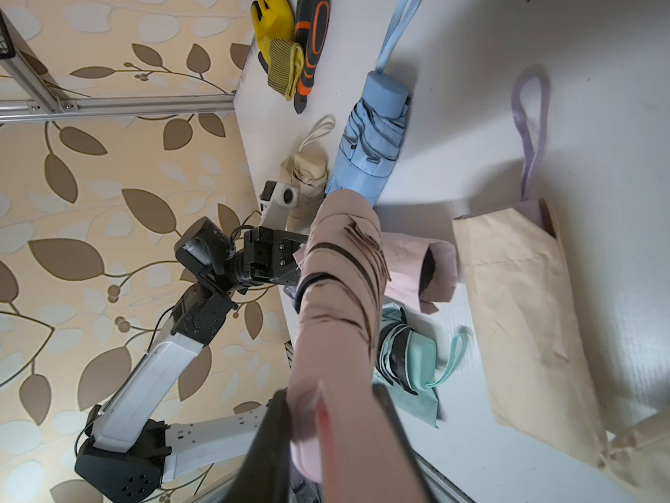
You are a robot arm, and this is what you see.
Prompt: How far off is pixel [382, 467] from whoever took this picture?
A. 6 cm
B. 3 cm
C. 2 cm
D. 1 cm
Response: A.

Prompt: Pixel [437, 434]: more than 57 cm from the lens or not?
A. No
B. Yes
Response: A.

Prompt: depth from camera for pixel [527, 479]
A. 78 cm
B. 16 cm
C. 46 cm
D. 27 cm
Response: D.

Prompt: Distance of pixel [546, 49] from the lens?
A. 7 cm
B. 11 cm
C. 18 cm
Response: C.

